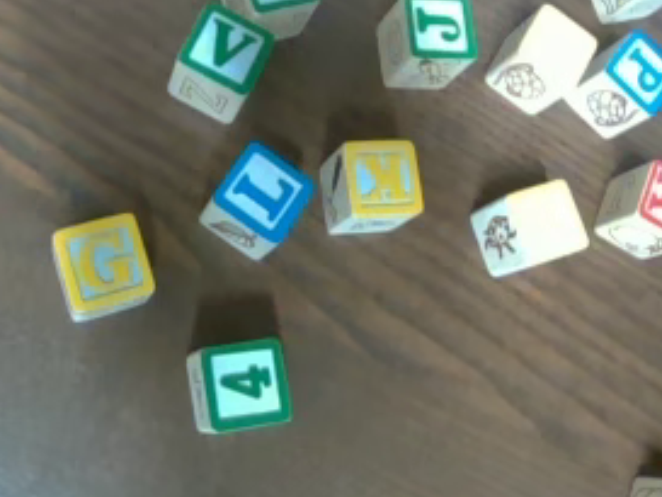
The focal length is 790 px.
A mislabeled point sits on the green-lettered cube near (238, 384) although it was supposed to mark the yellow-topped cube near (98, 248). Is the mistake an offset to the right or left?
right
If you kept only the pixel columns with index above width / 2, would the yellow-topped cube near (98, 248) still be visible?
no
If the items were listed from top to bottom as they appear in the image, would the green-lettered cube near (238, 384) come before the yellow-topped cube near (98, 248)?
no
